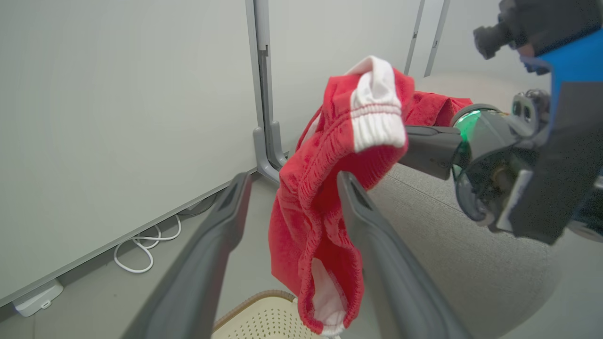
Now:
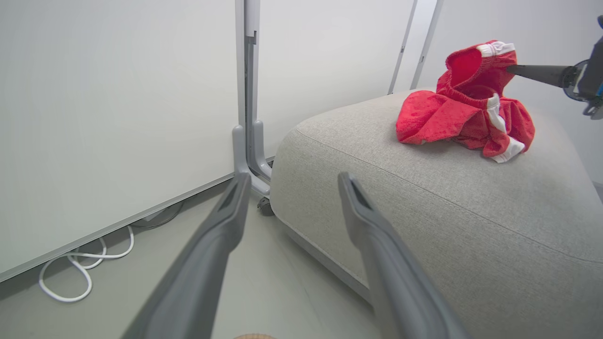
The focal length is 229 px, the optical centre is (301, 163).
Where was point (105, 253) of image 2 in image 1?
[160, 236]
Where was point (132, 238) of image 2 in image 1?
[179, 224]
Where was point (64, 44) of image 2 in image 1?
[121, 81]
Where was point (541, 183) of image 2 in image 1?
hidden
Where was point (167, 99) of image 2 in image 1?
[199, 112]
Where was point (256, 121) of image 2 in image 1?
[273, 122]
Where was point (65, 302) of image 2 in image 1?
[135, 273]
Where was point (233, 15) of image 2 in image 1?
[246, 35]
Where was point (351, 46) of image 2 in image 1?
[359, 41]
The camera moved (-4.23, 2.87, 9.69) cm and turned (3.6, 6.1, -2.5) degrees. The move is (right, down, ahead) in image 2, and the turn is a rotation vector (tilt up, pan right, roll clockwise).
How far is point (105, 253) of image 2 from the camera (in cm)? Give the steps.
In image 1: (160, 236)
Lens distortion: too large to triangulate
Depth ≈ 53.5 cm
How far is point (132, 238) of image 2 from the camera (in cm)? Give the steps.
In image 1: (179, 224)
Lens distortion: small
With the camera's turn undone = (179, 224) rotated by (-3.6, -6.1, 2.5) degrees = (140, 238)
Shift in x = 140 - 132 = 8 px, too small to triangulate
Depth ≈ 58.1 cm
